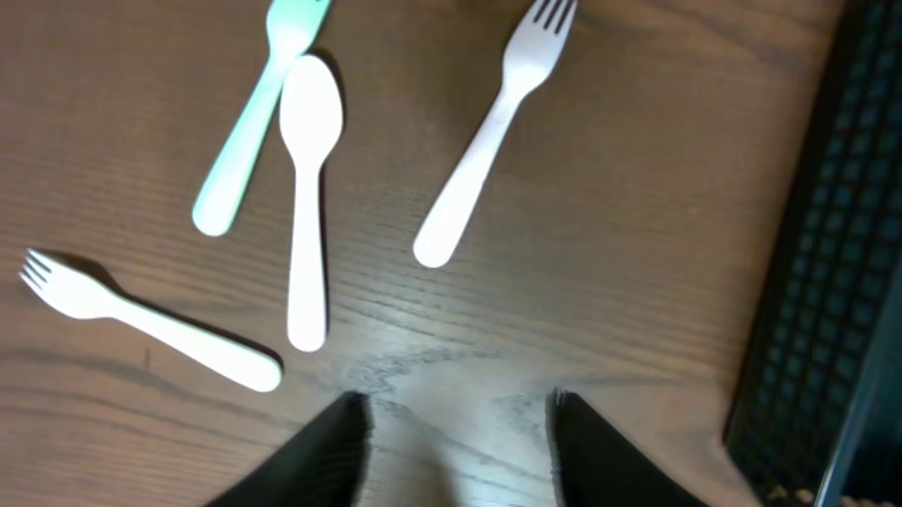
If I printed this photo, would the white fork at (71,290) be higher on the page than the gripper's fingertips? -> Yes.
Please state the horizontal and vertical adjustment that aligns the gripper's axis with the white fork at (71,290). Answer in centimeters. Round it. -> Move the gripper 22 centimeters left and 6 centimeters down.
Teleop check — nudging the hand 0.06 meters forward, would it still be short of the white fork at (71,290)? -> Yes.
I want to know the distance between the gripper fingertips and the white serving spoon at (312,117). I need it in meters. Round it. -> Estimated at 0.19 meters.
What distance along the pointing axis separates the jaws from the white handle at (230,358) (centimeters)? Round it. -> The white handle at (230,358): 14 centimeters.
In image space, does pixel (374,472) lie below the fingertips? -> Yes.
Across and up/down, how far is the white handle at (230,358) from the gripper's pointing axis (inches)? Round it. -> You'd move 5 inches left and 4 inches down.
